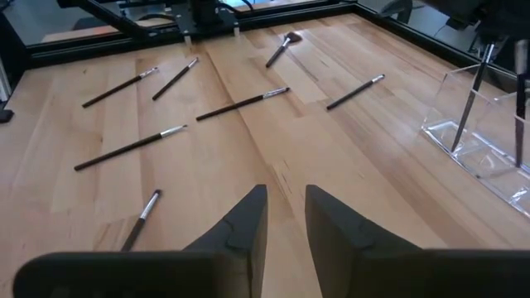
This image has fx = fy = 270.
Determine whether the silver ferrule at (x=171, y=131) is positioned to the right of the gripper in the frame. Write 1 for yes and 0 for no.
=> 0
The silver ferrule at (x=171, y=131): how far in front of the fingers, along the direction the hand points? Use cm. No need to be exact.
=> 25
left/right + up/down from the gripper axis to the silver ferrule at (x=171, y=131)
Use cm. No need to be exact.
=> left 13, down 4
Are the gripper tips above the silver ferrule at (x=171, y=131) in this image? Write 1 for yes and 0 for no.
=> 0
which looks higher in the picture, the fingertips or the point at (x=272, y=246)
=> the fingertips
